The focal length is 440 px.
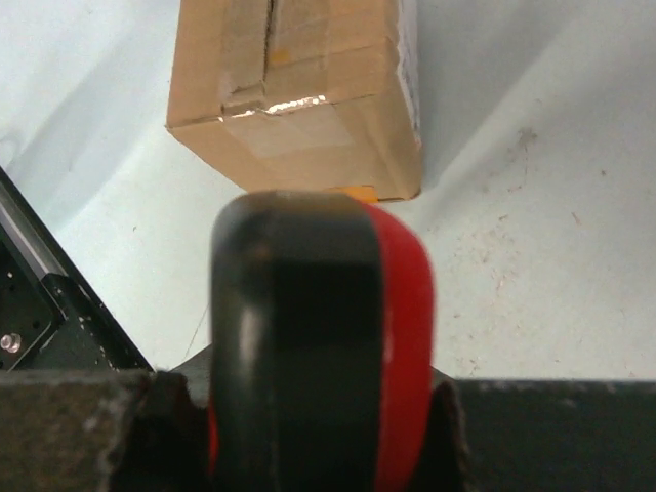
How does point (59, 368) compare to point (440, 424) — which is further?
point (59, 368)

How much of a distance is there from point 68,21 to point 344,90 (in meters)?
0.366

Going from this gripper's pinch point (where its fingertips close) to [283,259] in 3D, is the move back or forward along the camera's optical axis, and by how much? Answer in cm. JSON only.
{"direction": "back", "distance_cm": 9.7}

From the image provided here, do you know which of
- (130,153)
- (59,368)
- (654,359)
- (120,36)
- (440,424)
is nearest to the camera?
(440,424)

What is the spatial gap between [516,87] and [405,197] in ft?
0.327

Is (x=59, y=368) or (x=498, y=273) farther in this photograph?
(x=59, y=368)

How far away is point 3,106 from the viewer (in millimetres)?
389

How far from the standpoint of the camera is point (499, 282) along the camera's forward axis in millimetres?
251

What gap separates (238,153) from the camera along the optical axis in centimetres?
20.7

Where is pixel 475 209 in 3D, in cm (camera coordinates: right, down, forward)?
(8.6, -2.1, 26.4)

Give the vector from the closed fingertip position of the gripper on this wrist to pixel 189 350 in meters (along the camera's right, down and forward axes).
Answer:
(-0.084, 0.050, 0.137)

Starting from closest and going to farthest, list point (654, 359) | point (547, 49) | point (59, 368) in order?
point (654, 359), point (547, 49), point (59, 368)

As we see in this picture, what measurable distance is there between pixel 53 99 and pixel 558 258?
1.346ft

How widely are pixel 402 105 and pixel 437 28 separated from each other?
0.146 meters

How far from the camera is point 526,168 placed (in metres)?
0.263

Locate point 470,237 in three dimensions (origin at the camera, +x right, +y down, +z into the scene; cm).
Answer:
(8.3, -0.5, 26.0)

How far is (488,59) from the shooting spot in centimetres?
28.5

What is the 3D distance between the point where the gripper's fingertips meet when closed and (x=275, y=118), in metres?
0.080

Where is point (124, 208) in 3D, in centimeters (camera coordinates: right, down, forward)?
(-15.4, -2.8, 32.6)

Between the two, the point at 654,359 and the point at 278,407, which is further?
the point at 654,359

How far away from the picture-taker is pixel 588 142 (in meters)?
0.258

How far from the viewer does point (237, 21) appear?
18.6cm

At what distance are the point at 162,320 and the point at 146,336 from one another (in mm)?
16

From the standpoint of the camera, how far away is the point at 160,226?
1.032 ft

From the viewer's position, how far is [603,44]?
0.270 m

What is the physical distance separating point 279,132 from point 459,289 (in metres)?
0.138

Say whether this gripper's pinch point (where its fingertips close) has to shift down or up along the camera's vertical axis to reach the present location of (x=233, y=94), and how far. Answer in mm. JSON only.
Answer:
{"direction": "up", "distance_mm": 79}
